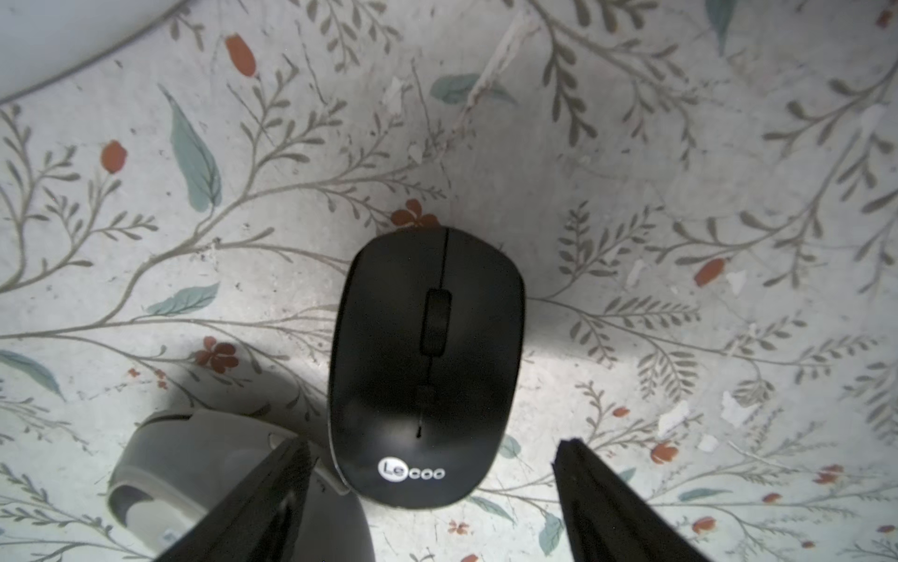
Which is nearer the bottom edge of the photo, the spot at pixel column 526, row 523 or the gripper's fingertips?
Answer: The spot at pixel column 526, row 523 is closer to the bottom edge than the gripper's fingertips.
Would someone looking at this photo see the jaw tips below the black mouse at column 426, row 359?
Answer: Yes.
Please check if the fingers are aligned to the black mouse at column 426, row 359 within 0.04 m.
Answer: Yes.
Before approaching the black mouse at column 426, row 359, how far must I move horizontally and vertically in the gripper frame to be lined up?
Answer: The gripper should go 0.3 cm left and 2.8 cm up.
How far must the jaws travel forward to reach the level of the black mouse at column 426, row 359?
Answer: That'd be 0.7 cm.
